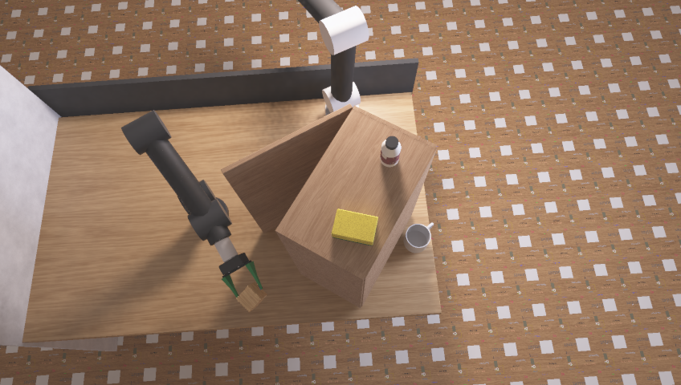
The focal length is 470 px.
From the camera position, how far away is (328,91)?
1.716m

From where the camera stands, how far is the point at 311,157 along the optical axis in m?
1.358

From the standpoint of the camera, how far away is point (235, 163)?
1.180 metres

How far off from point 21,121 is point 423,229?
4.869 feet

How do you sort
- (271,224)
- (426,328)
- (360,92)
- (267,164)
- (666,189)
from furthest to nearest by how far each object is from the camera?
(666,189) > (426,328) > (360,92) > (271,224) > (267,164)

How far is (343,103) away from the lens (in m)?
1.719

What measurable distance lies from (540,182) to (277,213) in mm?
1539

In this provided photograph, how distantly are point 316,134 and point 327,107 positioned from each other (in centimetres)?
62.0

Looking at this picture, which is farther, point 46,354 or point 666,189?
point 666,189

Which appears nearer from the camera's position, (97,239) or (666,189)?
(97,239)

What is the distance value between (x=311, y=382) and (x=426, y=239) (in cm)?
96.7

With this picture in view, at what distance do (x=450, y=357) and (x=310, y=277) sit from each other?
3.184ft

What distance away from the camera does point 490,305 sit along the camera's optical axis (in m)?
2.258

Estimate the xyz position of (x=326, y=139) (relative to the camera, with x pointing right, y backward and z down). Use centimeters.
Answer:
(-3.9, -131.0, -14.7)

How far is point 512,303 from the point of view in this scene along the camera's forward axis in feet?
7.412

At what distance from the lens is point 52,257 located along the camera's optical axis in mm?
1700

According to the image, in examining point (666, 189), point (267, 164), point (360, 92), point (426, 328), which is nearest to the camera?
point (267, 164)

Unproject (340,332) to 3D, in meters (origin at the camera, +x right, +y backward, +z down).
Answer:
(-0.002, -2.236, 0.668)

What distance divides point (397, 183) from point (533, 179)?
1.593 meters

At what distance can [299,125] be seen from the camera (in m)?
1.857

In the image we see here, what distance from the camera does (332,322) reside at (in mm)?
2252

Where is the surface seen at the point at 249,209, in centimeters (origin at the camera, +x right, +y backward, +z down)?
(-28.2, -144.9, 5.3)
